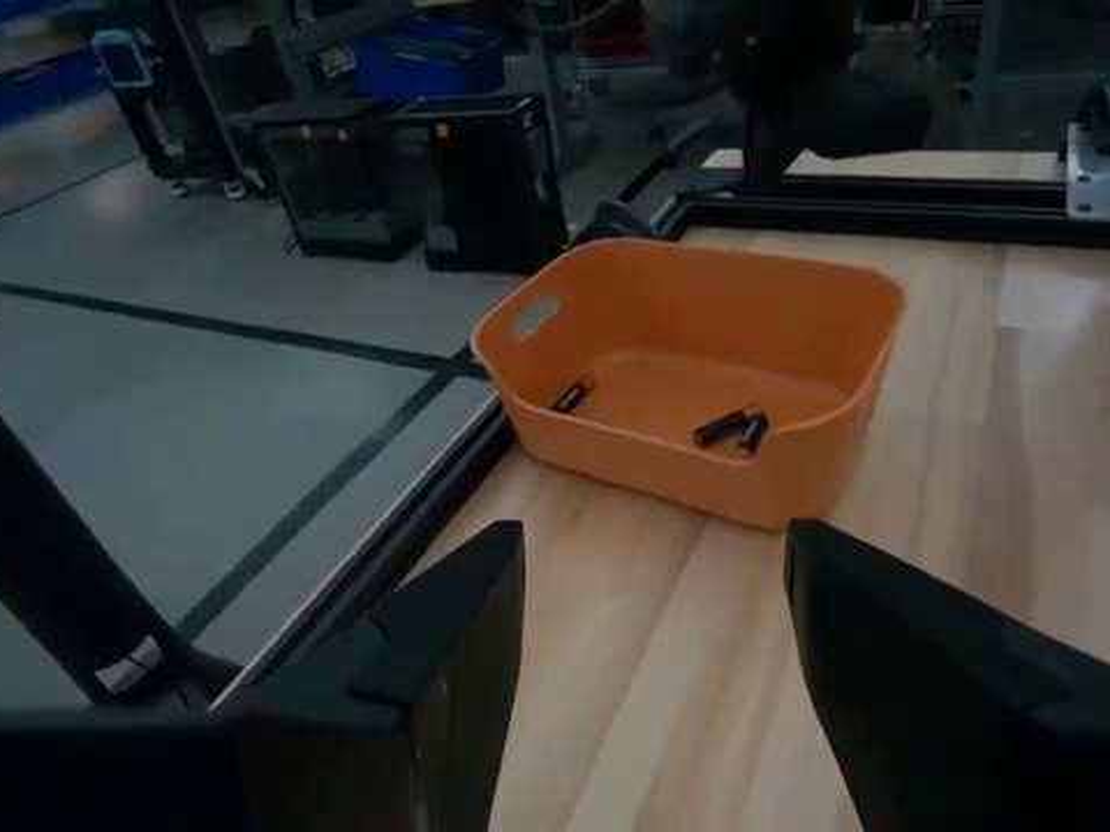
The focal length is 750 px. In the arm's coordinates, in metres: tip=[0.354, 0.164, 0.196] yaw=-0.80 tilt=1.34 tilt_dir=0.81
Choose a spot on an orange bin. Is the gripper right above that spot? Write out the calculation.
Orange bin: at (692, 380)
Spot straight below the gripper: below the picture
Error right in the picture: about 0.035 m
Error up in the picture: about 0.326 m
Picture right, in the arm's axes = (cos(yaw), sin(yaw)) = (cos(-0.80), sin(-0.80)) = (0.697, -0.717)
Picture up, in the arm's axes = (-sin(yaw), cos(yaw)) = (0.717, 0.697)
Move = error right * picture right + error up * picture up = 0.035 * (0.697, -0.717) + 0.326 * (0.717, 0.697) = (0.258, 0.202) m
Target = tip + move = (0.354, 0.164) + (0.258, 0.202) = (0.612, 0.366) m
Length of the move = sqrt(0.258^2 + 0.202^2) = 0.328 m
Lined up (within 0.02 m)? 0.328 >= 0.02, so no
